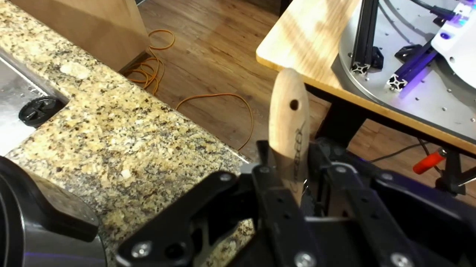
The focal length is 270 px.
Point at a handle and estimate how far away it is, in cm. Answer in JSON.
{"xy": [288, 140], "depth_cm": 14.8}
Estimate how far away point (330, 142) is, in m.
0.371
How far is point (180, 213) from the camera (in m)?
0.096
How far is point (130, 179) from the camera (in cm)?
41.1
